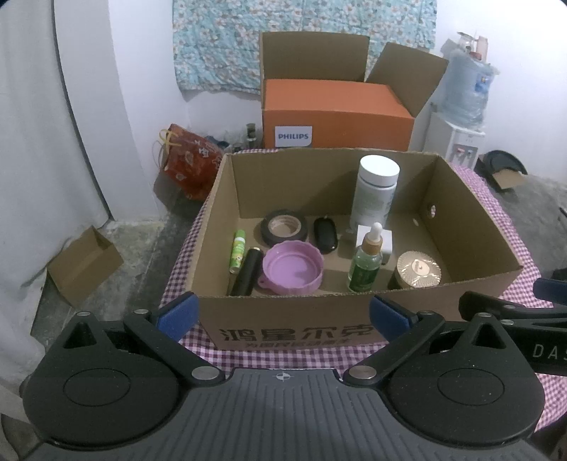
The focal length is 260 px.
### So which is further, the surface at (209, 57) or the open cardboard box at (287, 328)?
The surface at (209, 57).

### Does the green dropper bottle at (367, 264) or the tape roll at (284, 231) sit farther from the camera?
The tape roll.

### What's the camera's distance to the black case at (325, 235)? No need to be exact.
14 in.

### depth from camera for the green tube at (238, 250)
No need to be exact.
13 in.

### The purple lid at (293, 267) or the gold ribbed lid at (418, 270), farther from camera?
The purple lid.

